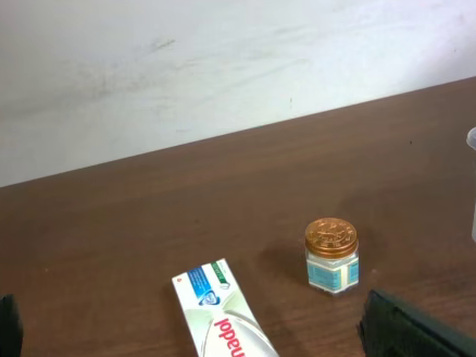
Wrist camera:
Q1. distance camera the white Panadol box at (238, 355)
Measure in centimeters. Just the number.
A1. 23.4

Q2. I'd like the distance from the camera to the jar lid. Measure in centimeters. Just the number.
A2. 27.8

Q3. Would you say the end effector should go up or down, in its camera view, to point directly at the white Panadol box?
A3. down

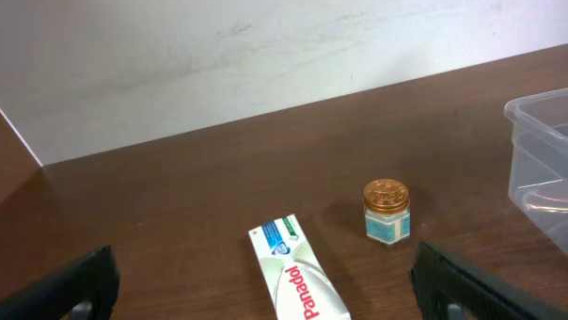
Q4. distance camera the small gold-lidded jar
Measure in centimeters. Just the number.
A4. 27.8

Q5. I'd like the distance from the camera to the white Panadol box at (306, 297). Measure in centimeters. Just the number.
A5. 23.4

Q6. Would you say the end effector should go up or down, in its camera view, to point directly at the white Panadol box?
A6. down

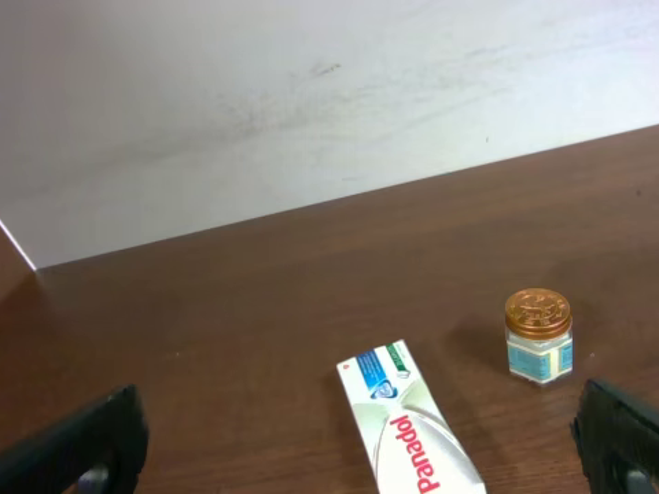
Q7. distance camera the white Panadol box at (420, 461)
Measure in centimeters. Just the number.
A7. 23.4

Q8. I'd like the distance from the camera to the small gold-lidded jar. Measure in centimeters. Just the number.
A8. 27.7

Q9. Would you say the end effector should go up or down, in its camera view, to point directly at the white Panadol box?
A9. down

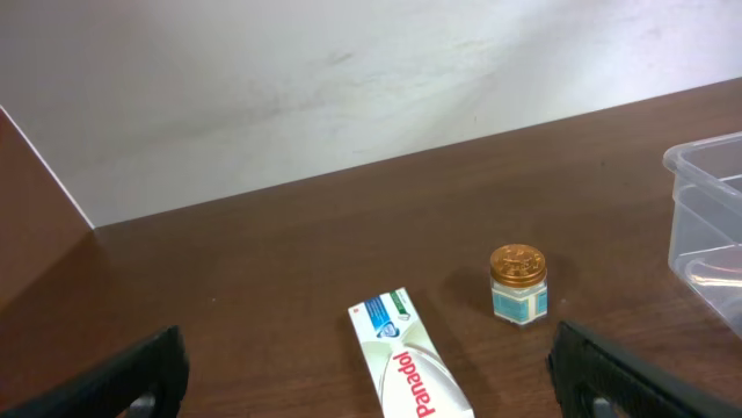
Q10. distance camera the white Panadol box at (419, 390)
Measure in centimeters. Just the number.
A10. 23.4

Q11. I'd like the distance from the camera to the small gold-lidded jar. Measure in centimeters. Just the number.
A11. 27.8

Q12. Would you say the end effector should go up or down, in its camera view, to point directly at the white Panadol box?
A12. down

